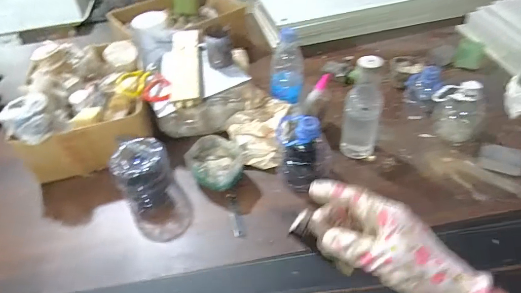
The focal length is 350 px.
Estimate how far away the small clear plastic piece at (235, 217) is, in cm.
65.7
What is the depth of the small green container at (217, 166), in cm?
70.2
